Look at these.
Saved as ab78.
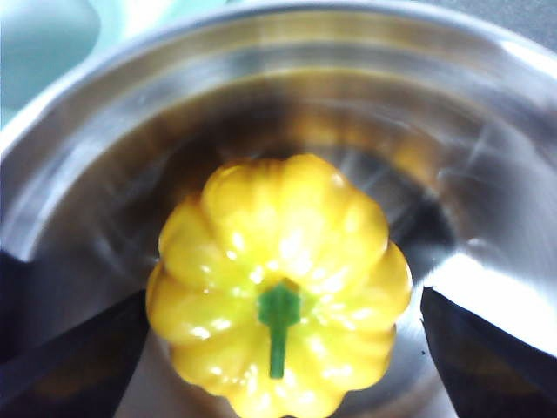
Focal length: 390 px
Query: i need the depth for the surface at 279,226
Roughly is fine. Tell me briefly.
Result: I'd say 10 centimetres.
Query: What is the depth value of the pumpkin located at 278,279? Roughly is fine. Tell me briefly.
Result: Somewhere near 10 centimetres.
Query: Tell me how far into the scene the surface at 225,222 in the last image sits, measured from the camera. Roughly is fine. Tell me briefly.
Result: The surface at 225,222 in the last image sits about 10 centimetres away.
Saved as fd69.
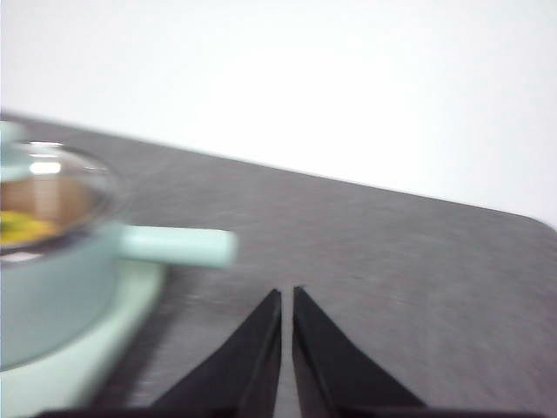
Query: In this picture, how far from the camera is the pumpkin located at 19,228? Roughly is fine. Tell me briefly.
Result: It's roughly 29 centimetres from the lens.
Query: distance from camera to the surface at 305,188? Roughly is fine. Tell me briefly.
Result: Somewhere near 69 centimetres.
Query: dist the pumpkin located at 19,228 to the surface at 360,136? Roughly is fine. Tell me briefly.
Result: 55 centimetres
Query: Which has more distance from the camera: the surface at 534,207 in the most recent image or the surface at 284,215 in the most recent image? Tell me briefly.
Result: Probably the surface at 534,207 in the most recent image.
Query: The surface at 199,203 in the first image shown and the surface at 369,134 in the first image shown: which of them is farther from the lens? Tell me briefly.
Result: The surface at 369,134 in the first image shown is more distant.
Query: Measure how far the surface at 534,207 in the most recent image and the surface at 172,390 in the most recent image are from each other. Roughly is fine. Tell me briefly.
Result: That's roughly 81 centimetres.
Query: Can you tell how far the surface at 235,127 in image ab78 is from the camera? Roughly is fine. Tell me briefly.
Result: 13 centimetres, roughly.
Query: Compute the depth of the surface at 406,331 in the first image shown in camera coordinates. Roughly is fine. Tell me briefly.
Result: Roughly 16 centimetres from the viewpoint.
